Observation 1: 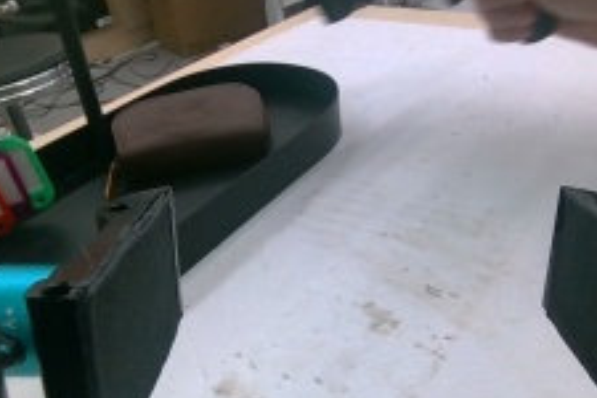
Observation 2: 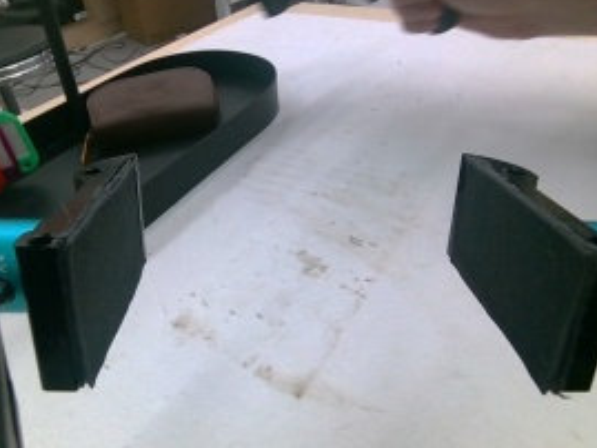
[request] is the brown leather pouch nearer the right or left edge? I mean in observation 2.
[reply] left
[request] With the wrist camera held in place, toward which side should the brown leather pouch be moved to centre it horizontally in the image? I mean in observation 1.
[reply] right
